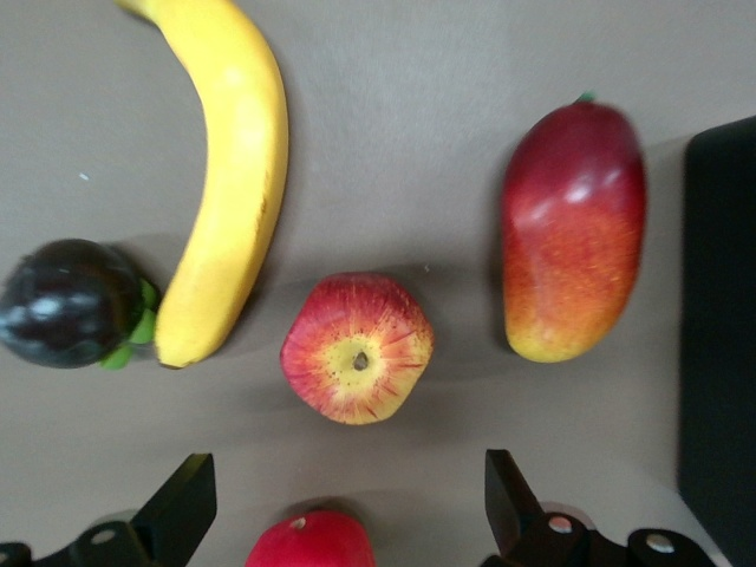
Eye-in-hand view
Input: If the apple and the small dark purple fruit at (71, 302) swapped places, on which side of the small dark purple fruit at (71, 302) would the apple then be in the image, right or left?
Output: left
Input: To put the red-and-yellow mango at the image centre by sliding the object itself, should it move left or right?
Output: left
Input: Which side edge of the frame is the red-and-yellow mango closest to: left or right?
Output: right
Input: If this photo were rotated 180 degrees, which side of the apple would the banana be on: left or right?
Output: right
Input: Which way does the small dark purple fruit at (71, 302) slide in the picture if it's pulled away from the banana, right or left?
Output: left
